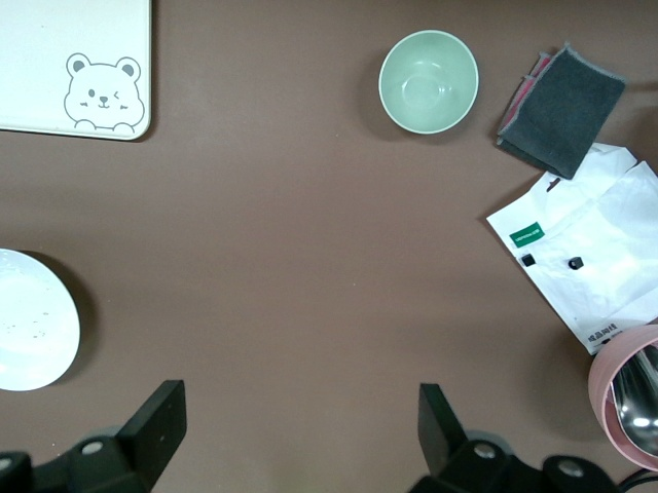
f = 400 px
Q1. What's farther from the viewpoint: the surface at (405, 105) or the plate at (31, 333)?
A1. plate at (31, 333)

